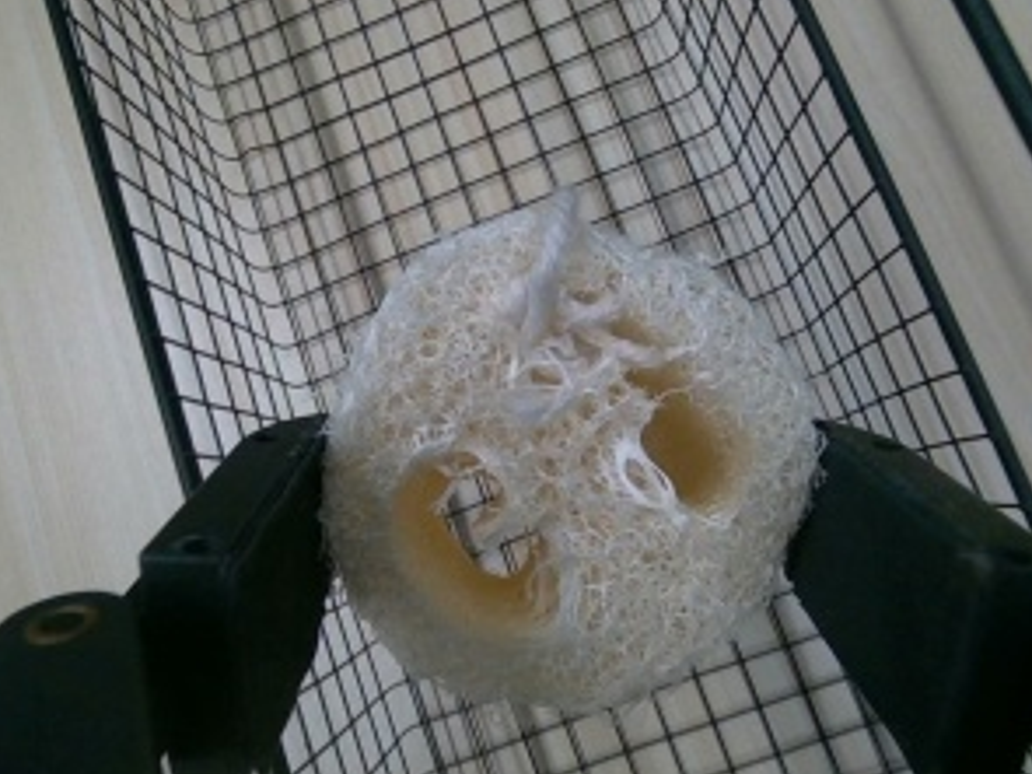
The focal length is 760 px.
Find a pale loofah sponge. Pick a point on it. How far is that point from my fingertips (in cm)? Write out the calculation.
Where the fingertips would meet: at (548, 453), depth ≈ 11.2 cm
Pale loofah sponge: at (575, 439), depth ≈ 7.7 cm
Forward = object depth − fingertip depth = 7.7 − 11.2 = -3.5 cm
Right of the fingertips ≈ 0.0 cm
Down from the fingertips ≈ -0.3 cm
Straight-line distance = √(forward² + right² + down²) = √((-3.5)² + 0.0² + (-0.3)²) = 3.5 cm
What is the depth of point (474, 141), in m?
0.234
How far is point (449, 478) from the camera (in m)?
0.079
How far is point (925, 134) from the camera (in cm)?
21.5
